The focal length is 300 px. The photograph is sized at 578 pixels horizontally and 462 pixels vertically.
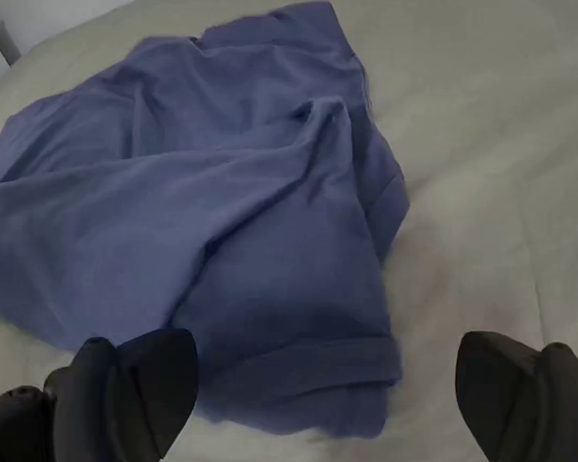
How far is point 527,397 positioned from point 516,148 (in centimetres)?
16.8

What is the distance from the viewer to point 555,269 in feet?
0.401

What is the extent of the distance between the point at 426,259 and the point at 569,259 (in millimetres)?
89

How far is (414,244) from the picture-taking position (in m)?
0.152

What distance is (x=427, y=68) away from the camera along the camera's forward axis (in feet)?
0.695

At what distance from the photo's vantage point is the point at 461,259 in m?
0.141

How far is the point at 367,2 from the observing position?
0.989 feet

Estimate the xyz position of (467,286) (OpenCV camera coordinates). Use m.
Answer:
(0.089, 0.030, 0.134)

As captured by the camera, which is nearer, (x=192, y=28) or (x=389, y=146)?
(x=389, y=146)

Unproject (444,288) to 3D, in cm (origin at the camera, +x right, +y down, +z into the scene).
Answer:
(7.7, 3.1, 13.8)

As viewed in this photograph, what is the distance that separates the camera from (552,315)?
113mm

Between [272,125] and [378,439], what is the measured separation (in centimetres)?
23.0

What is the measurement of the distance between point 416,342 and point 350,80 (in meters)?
0.183

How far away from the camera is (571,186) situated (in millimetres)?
136

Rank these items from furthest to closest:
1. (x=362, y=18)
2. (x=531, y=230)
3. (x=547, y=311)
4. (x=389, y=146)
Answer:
(x=362, y=18), (x=389, y=146), (x=531, y=230), (x=547, y=311)

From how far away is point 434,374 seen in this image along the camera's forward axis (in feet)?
0.398

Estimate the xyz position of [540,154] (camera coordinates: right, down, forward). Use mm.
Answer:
(168, -48, 152)

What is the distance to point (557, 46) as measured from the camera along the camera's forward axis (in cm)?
19.0

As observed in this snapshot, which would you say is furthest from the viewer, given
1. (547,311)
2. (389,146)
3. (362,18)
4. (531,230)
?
(362,18)

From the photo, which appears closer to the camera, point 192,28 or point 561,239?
point 561,239

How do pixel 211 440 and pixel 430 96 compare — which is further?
pixel 430 96

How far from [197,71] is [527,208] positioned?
0.267m

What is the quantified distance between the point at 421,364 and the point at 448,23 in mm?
330
